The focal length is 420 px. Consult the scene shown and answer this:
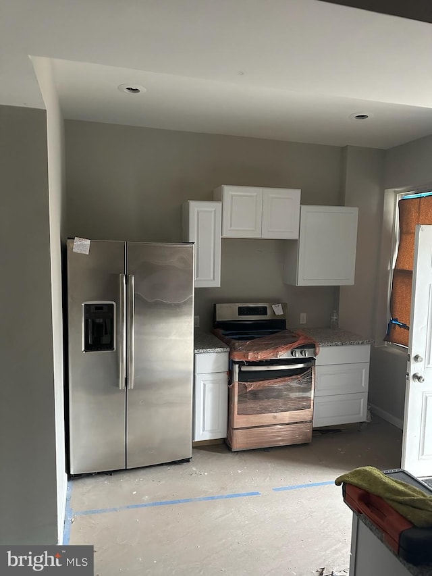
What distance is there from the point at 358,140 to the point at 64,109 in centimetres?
257

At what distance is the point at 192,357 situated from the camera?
10.4ft

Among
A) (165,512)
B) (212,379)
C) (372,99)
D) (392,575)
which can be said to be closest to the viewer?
(392,575)

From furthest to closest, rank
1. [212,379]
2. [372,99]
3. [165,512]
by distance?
1. [212,379]
2. [165,512]
3. [372,99]

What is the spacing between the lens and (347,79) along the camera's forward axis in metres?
1.76

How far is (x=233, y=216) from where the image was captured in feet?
11.6

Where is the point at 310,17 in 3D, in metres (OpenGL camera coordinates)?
(0.28, 0.80, -1.24)

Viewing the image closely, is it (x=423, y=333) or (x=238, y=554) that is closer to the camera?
(x=238, y=554)

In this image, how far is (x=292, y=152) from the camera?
3990 mm

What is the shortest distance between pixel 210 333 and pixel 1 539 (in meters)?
2.18

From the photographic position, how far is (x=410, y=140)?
3.76 meters

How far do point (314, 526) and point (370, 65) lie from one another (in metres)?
2.50

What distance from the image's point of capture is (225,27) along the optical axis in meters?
1.32

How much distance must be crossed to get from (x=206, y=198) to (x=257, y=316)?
3.92ft

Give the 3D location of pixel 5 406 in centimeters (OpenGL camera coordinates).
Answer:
(-107, -60, -211)

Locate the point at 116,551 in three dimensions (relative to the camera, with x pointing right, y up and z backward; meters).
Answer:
(-0.55, -1.45, -2.30)

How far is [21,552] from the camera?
213 centimetres

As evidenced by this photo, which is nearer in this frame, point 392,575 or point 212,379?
point 392,575

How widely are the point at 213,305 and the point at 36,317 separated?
195 centimetres

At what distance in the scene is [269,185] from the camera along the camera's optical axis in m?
3.96

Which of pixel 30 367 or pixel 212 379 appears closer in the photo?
pixel 30 367

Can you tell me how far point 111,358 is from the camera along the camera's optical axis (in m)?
2.98

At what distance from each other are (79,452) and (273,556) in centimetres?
149
